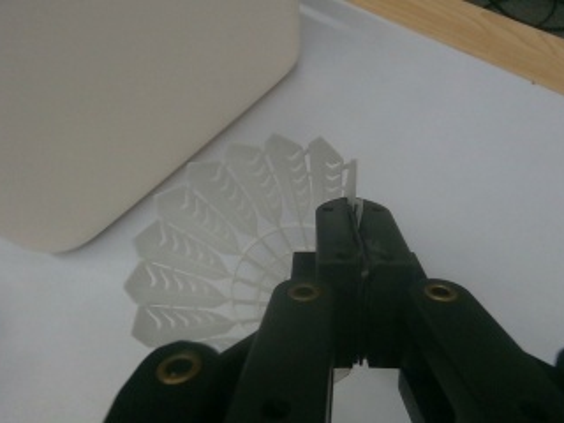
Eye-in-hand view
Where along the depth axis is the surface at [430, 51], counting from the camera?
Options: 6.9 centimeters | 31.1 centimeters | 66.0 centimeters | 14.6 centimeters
31.1 centimeters
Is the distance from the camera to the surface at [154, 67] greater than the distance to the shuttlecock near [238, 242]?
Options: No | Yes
Yes
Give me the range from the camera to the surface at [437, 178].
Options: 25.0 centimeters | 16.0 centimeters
25.0 centimeters
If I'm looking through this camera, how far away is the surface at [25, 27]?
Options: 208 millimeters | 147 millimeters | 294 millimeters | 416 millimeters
147 millimeters
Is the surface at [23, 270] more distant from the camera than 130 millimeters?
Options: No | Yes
Yes
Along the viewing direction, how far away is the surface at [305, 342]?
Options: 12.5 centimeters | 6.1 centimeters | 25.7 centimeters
6.1 centimeters
